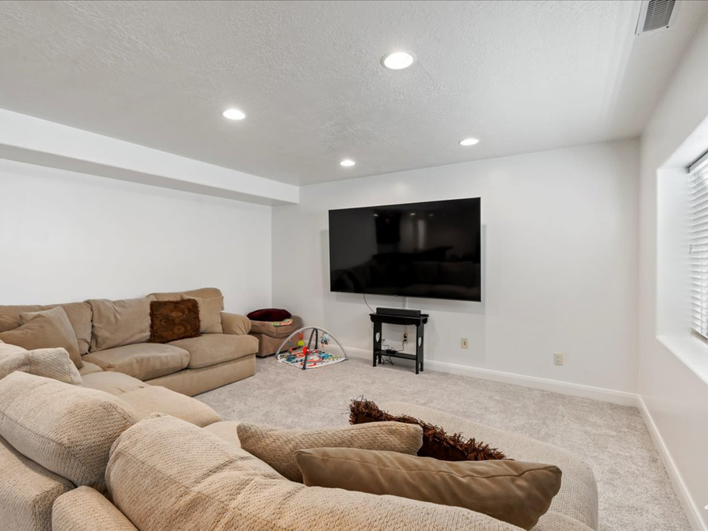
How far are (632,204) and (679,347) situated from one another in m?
1.51

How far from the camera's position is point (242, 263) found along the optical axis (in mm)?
5289

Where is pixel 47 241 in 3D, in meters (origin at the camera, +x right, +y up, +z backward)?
(-2.85, 0.22, -3.32)

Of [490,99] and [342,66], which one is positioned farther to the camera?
[490,99]

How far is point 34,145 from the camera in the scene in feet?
9.00

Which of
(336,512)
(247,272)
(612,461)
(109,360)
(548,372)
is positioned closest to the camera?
(336,512)

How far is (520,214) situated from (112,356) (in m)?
4.05

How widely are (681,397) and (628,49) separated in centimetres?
191

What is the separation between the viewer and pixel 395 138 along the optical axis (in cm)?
335

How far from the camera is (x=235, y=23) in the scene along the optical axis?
1.70 m

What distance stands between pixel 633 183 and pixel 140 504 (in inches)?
162

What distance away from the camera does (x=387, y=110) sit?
8.88ft

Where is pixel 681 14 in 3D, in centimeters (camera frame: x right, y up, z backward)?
(145, 111, -169)

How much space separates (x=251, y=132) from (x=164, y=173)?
1.20m

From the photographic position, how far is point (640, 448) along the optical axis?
2.61 meters

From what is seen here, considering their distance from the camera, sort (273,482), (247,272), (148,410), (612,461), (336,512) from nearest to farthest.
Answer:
(336,512) < (273,482) < (148,410) < (612,461) < (247,272)

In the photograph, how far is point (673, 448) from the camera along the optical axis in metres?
2.25

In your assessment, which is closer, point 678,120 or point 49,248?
point 678,120

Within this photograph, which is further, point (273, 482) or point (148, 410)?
point (148, 410)

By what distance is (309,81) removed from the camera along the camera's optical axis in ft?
7.36

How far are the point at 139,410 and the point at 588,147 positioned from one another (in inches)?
164

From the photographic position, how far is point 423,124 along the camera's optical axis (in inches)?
118

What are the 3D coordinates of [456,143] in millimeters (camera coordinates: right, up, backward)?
(957, 1146, -3496)
